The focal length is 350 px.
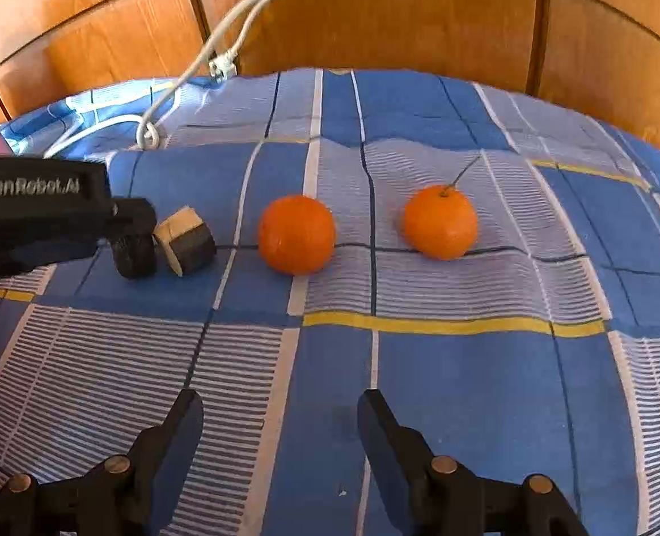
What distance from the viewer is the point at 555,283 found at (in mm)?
162

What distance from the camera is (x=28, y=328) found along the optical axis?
0.150 meters

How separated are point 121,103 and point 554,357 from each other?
49.1cm

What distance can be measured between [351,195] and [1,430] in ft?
0.791

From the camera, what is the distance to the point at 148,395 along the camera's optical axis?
0.423 feet

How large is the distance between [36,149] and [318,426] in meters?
0.504

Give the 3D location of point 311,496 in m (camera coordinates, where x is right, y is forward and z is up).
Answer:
(-0.004, 0.103, -0.079)

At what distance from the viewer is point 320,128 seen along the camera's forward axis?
26.4cm

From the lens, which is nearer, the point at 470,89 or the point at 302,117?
the point at 302,117

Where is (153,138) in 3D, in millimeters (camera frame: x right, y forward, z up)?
(-160, 283, 127)

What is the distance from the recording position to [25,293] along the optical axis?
16.7 centimetres

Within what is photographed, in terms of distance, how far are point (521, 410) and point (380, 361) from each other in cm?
6.6

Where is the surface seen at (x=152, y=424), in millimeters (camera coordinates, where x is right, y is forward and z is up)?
(-72, 119, -64)

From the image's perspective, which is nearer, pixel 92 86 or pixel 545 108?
pixel 545 108

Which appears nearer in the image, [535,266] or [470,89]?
[535,266]

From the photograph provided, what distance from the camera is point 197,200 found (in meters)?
0.207

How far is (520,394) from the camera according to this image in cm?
12.6

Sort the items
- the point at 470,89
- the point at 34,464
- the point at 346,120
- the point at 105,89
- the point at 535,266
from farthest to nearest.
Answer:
1. the point at 105,89
2. the point at 470,89
3. the point at 346,120
4. the point at 535,266
5. the point at 34,464

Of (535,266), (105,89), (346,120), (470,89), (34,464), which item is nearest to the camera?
(34,464)

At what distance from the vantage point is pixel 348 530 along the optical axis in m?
0.094

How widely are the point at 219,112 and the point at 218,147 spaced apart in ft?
0.280

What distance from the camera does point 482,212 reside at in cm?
19.8

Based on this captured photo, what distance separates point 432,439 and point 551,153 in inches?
10.34
